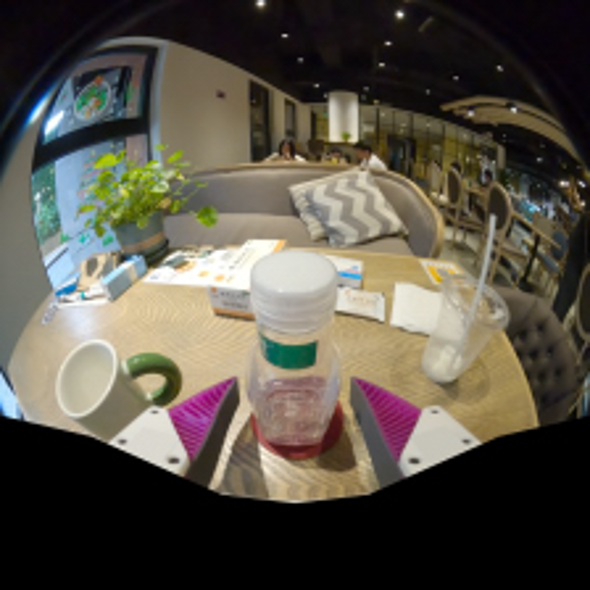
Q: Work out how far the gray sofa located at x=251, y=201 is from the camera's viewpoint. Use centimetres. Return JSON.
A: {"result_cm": 135.2}
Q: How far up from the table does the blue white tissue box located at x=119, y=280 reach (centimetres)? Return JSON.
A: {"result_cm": 4.2}
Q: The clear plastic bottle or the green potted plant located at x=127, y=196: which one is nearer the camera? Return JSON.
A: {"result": "clear plastic bottle"}
